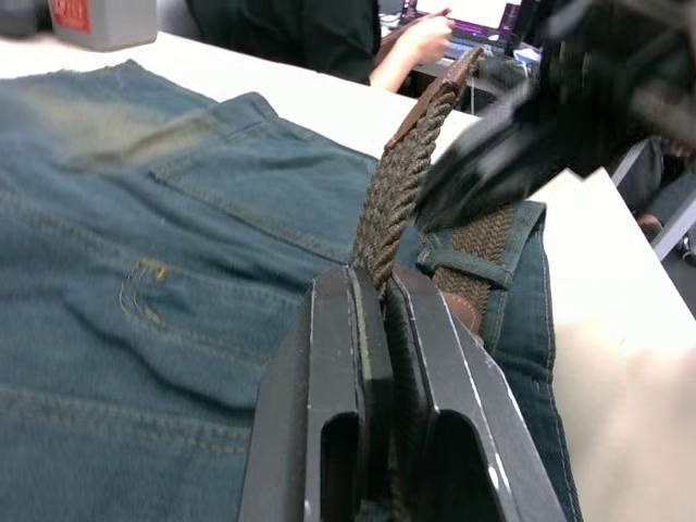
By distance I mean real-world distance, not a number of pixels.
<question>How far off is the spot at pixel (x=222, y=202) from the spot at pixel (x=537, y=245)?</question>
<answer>Around 22.8 cm.</answer>
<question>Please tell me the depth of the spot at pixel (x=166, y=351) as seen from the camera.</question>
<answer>Around 18.8 cm.</answer>
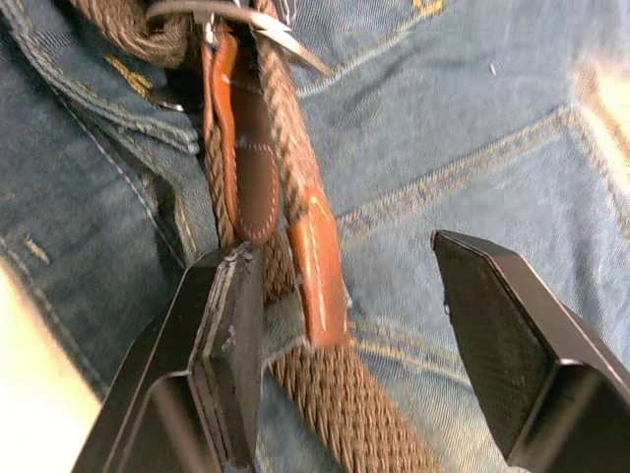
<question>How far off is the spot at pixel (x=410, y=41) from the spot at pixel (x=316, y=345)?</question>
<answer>Around 16.5 cm.</answer>
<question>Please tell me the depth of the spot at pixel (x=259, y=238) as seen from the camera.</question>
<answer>Around 10.6 cm.</answer>
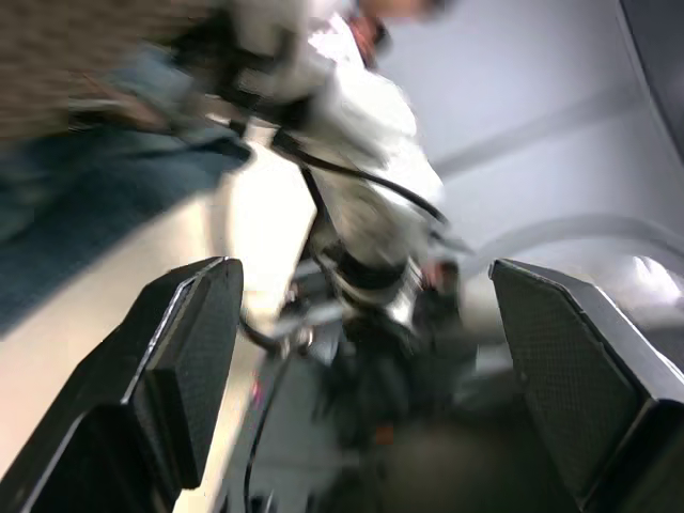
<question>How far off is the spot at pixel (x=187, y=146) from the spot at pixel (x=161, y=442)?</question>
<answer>Around 27.5 cm.</answer>
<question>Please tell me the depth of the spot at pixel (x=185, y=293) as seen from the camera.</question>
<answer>Around 7.3 cm.</answer>
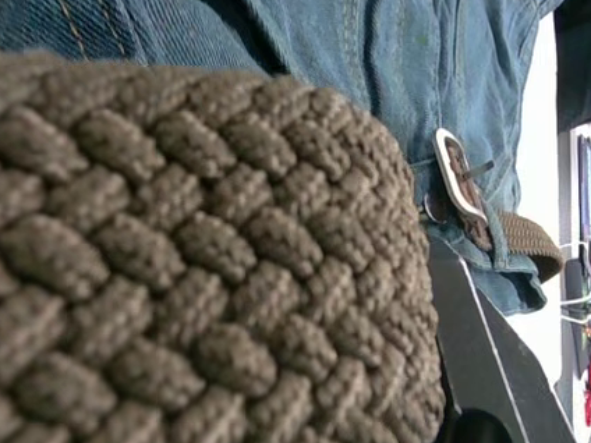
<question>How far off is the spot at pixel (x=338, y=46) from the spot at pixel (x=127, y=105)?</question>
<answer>Around 15.2 cm.</answer>
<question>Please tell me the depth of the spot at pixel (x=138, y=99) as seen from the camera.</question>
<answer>Around 5.5 cm.</answer>
